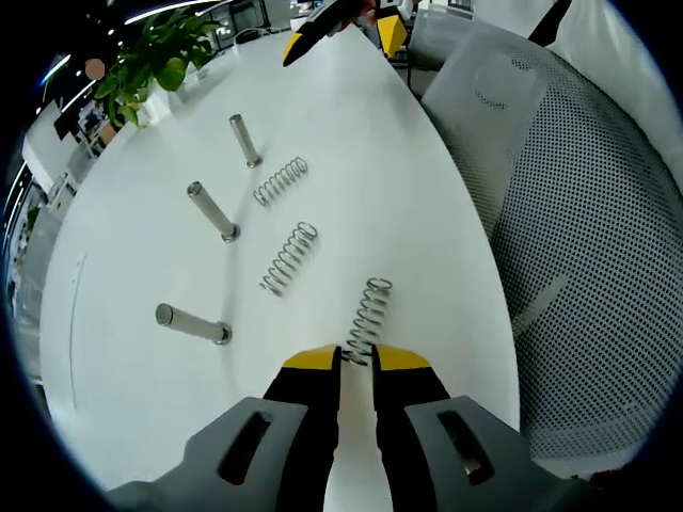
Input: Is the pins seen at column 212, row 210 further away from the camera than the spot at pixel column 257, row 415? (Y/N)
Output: Y
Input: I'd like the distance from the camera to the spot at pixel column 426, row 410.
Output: around 5.6 cm
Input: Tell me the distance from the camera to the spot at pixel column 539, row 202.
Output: around 13.4 cm
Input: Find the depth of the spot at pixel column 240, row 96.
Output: around 31.7 cm
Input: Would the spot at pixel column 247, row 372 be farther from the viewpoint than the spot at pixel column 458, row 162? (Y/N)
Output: N
